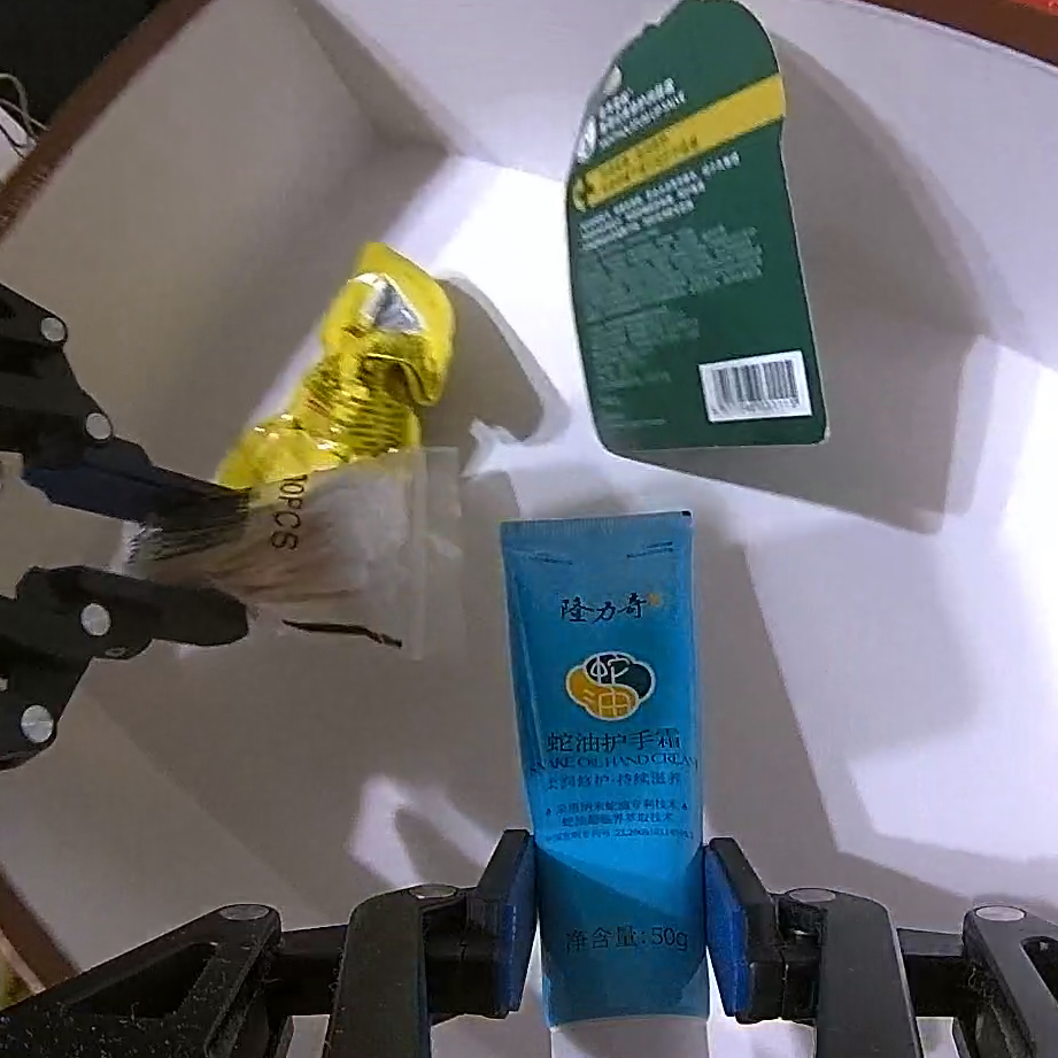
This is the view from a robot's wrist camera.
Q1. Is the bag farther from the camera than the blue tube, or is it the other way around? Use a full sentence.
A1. Of the bag and the blue tube, the one sitting further away is the bag.

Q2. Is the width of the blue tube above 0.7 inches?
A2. Yes.

